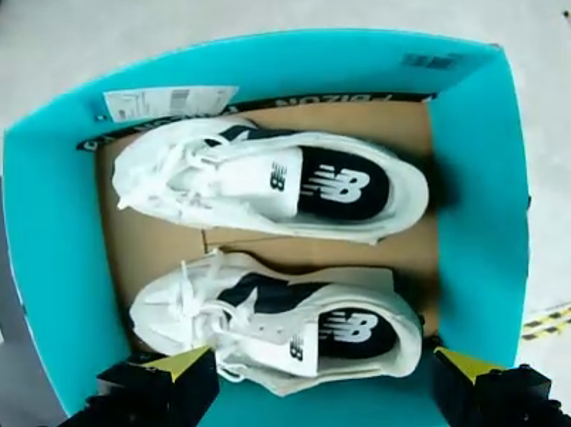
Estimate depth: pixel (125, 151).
27.5 centimeters
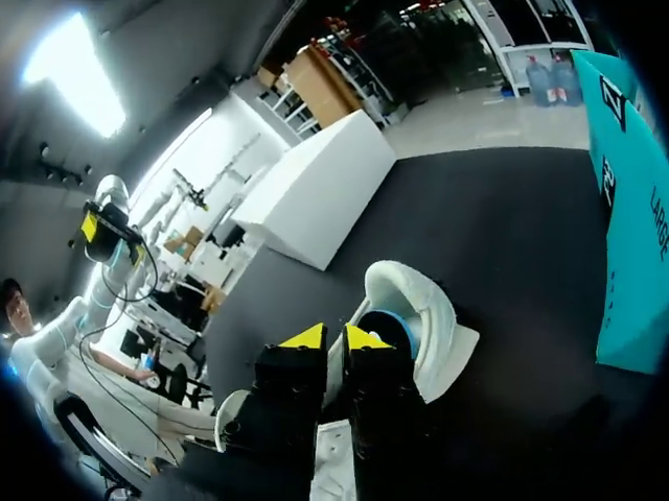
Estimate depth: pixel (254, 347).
38.7 centimeters
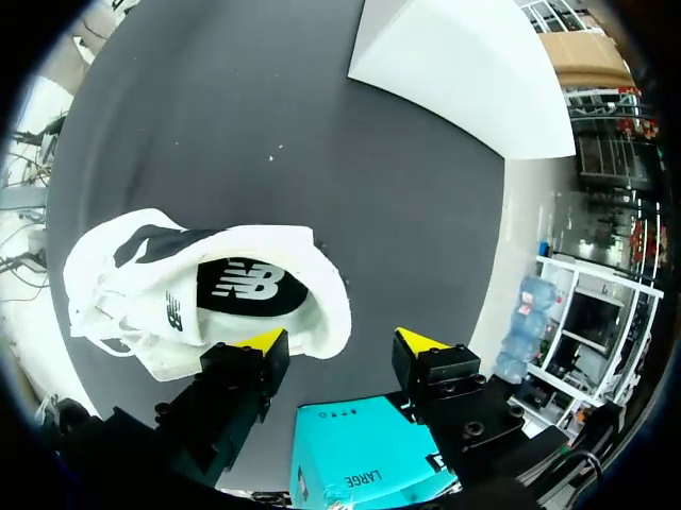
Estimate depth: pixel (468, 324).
32.6 centimeters
